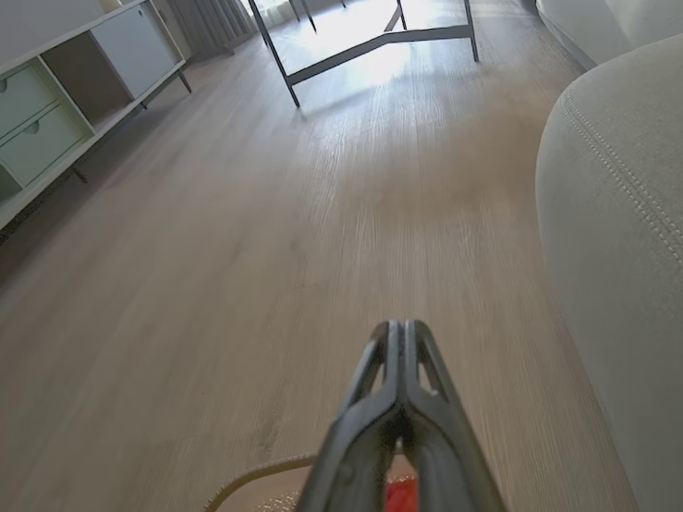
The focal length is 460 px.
Straight-line distance, the surface at <66, 444> to the surface at <334, 225>, in millimetres? Use a full sentence. Answer: The estimated distance from the surface at <334, 225> to the surface at <66, 444> is 643 mm.
What's the difference between how far the surface at <111, 214> is and how far the surface at <609, 30> is from the camera, in millimetres? Use a full sentence. Answer: Taking the surface at <609, 30> as the reference, the surface at <111, 214> is farther away by 854 mm.
Say the depth of the surface at <499, 458>. Use millimetres. Use a full sentence. Answer: Judging by eye, the surface at <499, 458> is 509 mm from the camera.
Distance of the surface at <111, 214> relative to the surface at <499, 458>, in millimetres? Use a full sentence. Answer: The segment joining the surface at <499, 458> and the surface at <111, 214> has a length of 1526 mm.
What distance is the surface at <125, 494> from the camera at, in millimetres? Use a full sentence. Answer: Looking through the camera, the surface at <125, 494> is about 709 mm away.
